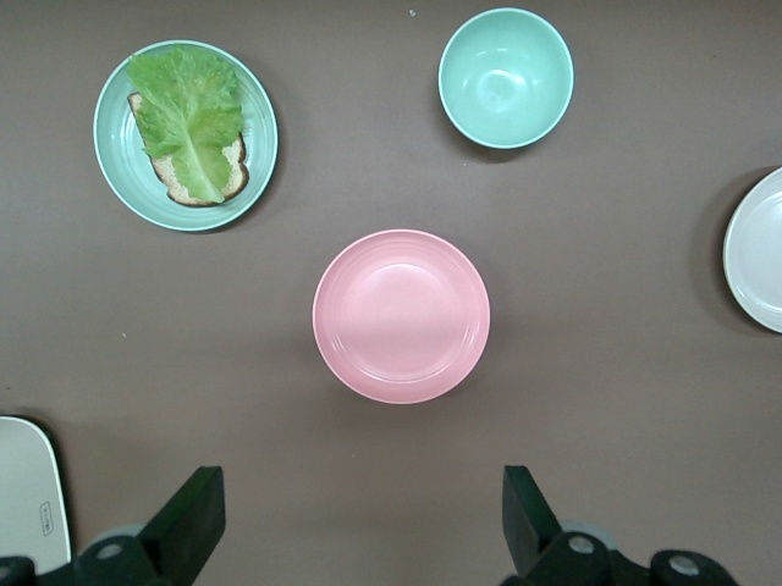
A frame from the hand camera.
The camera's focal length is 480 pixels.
Determine the physical width of the pink plate at (400, 310).
Options: 20.5 in | 7.7 in | 12.6 in
7.7 in

Report the depth value at the green bowl at (506, 64).
Options: 10.8 in | 35.9 in | 65.4 in | 19.7 in
19.7 in

How far off is the pink plate at (400, 310) from whoever took this picture?
Options: 10.4 in | 45.2 in | 93.9 in | 21.7 in
21.7 in

